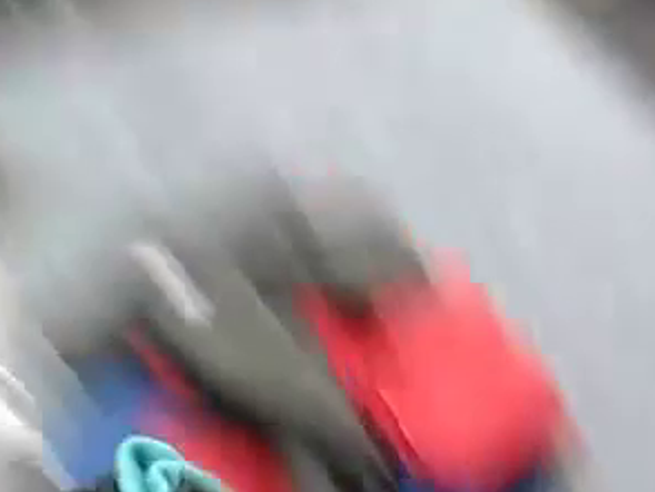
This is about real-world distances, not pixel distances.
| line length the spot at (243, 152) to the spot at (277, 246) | 135 millimetres |
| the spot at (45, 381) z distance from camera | 466 millimetres |
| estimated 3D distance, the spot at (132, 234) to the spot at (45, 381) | 105 millimetres |
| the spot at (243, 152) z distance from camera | 589 millimetres |
